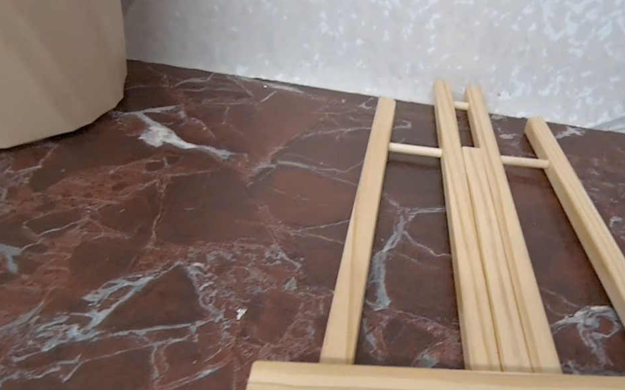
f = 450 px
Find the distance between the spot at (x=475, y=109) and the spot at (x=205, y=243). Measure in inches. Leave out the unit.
9.4
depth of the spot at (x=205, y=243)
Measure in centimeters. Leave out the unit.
27.2
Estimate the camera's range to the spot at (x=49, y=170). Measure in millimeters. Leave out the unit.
324
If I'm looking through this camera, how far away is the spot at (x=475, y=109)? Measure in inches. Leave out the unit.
14.7
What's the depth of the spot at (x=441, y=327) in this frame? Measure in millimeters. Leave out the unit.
221
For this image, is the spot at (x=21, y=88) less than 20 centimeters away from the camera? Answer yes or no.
No
